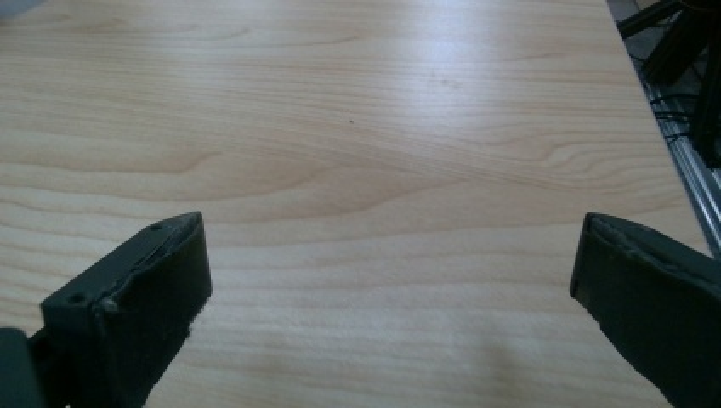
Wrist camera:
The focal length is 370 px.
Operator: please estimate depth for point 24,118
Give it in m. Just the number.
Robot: 0.180
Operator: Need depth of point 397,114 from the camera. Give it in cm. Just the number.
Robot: 17.6
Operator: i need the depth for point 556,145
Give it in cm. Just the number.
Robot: 16.4
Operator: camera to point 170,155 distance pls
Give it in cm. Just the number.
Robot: 16.5
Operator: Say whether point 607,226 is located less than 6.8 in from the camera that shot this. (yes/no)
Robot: yes
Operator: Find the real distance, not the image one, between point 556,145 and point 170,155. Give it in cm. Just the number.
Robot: 17.2
